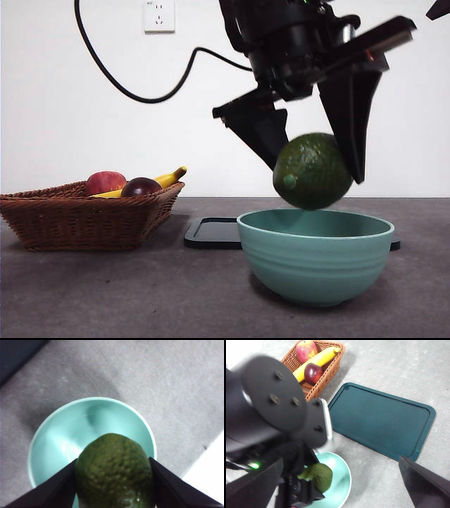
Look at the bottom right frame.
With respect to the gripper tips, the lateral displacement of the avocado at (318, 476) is 3.4 centimetres to the left.
